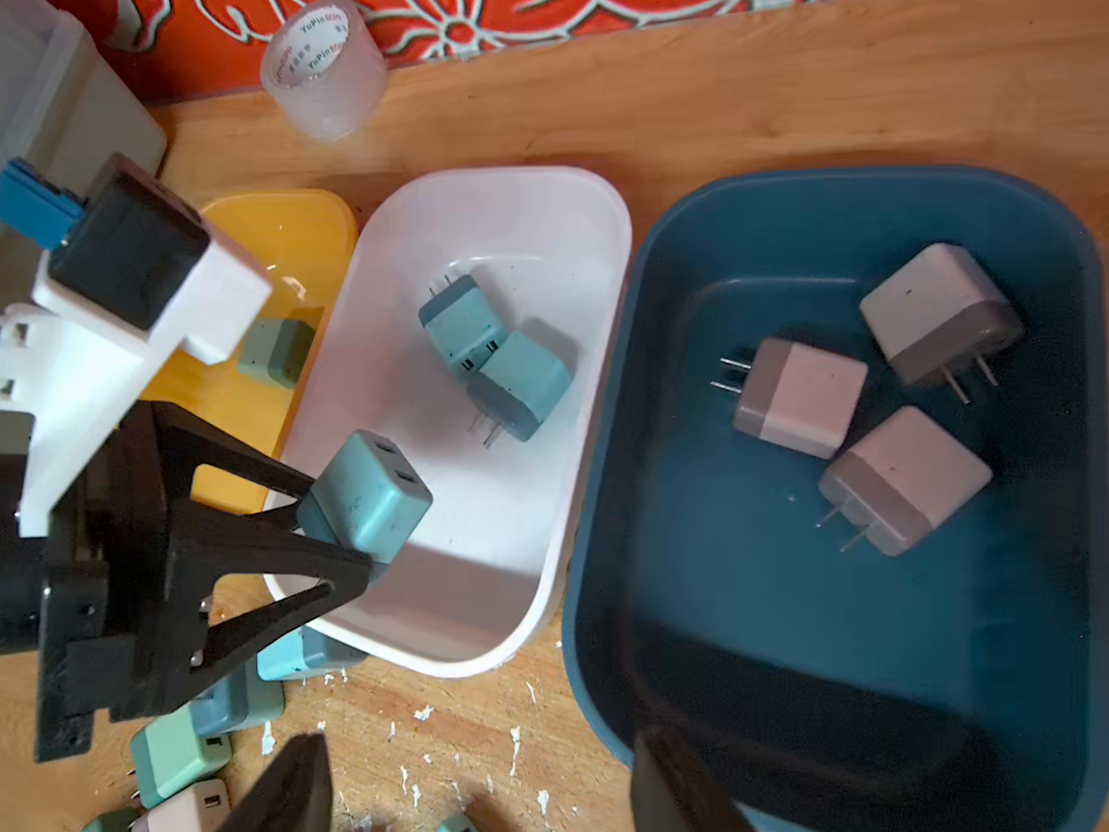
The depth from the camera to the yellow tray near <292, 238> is 427 millimetres.
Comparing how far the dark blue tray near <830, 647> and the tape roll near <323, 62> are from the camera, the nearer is the dark blue tray.
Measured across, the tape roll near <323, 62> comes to 92 millimetres.
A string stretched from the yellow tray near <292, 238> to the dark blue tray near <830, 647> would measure 409 millimetres.
